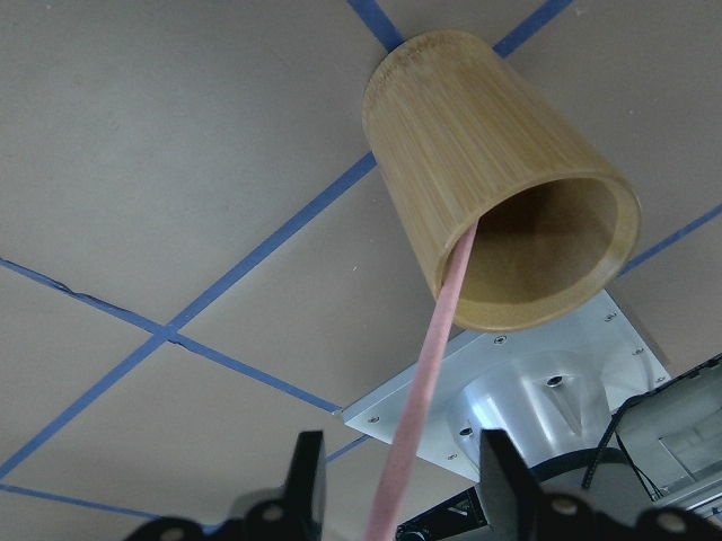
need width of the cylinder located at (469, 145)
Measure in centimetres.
7.5 cm.
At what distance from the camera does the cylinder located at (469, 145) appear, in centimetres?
19.1 cm.
